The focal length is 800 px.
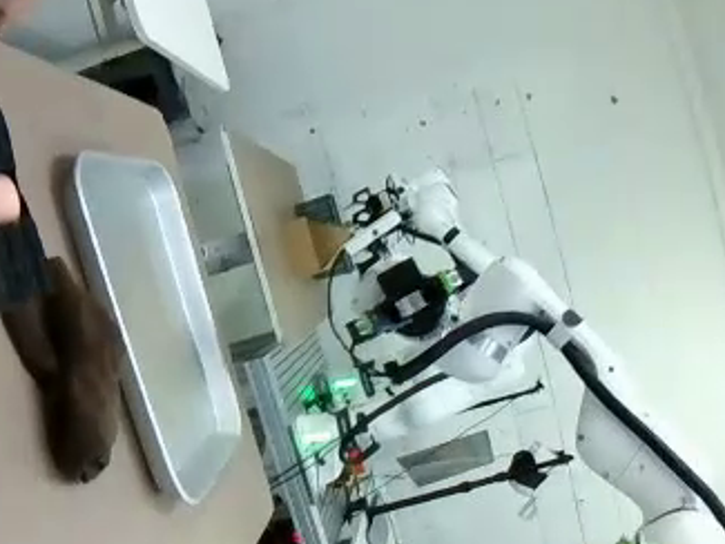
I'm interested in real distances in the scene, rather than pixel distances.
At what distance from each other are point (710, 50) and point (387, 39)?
1.522 m

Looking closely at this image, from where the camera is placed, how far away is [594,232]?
3.739 metres

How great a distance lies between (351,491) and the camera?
2.732 m

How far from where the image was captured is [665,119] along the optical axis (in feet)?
12.028

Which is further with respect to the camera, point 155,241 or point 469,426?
point 469,426

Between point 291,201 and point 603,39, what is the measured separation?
1.781m

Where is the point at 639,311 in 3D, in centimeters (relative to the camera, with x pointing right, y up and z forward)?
(133.0, -16.7, 372.0)

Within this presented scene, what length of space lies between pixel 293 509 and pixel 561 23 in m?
2.669

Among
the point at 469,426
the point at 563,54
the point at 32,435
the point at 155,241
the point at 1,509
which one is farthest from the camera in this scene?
the point at 563,54

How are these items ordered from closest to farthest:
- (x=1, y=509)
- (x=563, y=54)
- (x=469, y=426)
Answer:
1. (x=1, y=509)
2. (x=469, y=426)
3. (x=563, y=54)

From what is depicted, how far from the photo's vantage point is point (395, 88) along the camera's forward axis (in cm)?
384.6

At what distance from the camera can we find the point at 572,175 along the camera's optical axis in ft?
12.287

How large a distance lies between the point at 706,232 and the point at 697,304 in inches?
13.66

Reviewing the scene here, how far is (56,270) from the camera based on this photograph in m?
0.617

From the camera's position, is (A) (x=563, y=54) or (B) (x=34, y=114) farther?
(A) (x=563, y=54)

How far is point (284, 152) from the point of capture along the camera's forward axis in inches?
155.14

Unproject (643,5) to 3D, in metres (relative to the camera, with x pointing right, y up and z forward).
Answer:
(1.360, 1.323, 3.644)

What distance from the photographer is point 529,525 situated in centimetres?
358.2

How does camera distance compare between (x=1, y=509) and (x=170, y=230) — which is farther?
(x=170, y=230)

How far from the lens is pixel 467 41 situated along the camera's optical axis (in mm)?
3775

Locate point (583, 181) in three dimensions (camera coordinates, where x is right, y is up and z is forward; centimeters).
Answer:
(104.9, 44.4, 373.8)

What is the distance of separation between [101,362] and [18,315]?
0.247 feet

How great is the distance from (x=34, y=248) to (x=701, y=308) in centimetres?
381.0
